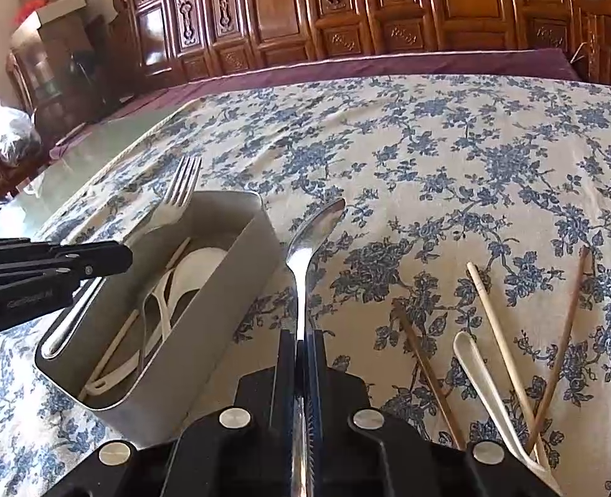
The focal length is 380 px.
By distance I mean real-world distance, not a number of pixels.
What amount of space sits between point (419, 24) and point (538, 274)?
112.5 cm

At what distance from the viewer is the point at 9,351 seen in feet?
1.026

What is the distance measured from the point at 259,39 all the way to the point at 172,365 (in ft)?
4.747

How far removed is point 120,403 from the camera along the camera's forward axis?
0.183 meters

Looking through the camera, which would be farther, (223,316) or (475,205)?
(475,205)

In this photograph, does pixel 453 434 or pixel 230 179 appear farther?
pixel 230 179

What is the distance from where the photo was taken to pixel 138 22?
156.1 centimetres

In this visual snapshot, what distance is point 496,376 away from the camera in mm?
197

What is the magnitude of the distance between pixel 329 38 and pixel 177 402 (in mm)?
1327

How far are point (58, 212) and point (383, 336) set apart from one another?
59.4cm

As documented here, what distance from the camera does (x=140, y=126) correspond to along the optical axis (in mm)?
808

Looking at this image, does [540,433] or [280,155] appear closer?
[540,433]

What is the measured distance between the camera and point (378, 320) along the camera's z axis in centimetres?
25.3

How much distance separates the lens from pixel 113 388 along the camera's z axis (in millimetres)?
253

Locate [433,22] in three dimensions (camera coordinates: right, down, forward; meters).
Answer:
(0.414, -0.726, 1.034)

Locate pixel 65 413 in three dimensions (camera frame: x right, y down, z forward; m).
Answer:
(-0.196, 0.135, 0.248)

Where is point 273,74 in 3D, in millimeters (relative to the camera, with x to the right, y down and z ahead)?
(-113, -614, 1256)

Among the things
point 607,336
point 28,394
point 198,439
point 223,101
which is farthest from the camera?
point 223,101

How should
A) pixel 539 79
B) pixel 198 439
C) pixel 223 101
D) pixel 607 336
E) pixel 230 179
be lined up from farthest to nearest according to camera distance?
pixel 223 101
pixel 539 79
pixel 230 179
pixel 607 336
pixel 198 439

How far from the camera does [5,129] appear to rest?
1.497 meters

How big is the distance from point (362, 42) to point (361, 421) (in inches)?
52.96

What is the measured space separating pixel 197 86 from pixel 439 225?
4.657ft

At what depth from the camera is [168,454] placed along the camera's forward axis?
0.240 ft
